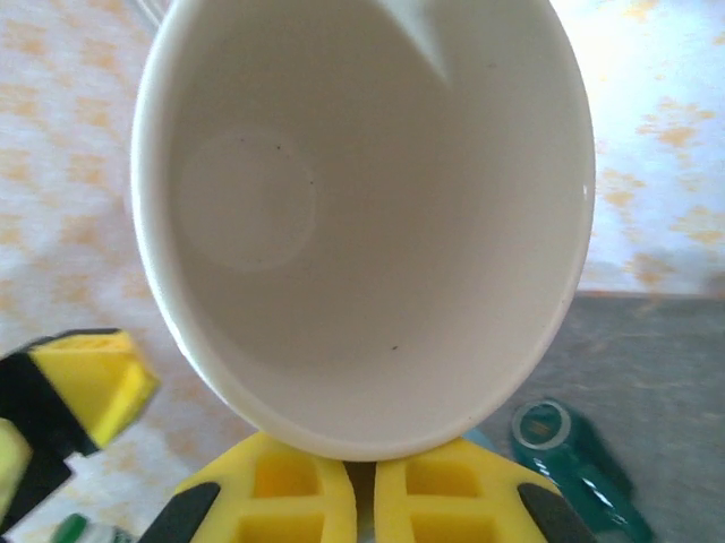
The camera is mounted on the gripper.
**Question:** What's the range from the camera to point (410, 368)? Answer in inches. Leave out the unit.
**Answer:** 3.5

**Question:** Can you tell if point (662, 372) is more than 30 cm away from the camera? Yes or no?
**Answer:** yes

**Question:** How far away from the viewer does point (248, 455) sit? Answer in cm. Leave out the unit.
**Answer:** 7.0

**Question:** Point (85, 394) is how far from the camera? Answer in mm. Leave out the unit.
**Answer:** 203

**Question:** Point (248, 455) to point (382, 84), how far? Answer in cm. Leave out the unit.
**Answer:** 8.5

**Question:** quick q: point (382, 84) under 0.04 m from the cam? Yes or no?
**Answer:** no

